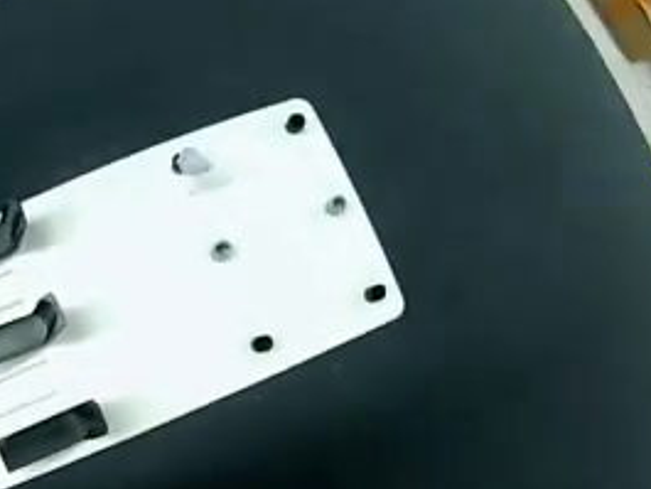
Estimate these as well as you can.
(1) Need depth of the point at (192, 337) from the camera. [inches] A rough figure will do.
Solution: The point at (192, 337) is at a depth of 12 inches.
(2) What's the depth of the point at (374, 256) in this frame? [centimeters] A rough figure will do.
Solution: The camera is separated from the point at (374, 256) by 34 centimeters.
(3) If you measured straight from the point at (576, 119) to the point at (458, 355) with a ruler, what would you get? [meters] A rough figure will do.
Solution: The actual distance between the point at (576, 119) and the point at (458, 355) is close to 0.27 meters.
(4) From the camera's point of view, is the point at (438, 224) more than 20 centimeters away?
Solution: yes
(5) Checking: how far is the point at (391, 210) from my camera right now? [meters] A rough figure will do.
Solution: The point at (391, 210) sits 0.36 meters from the camera.
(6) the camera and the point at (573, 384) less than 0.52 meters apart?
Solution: yes
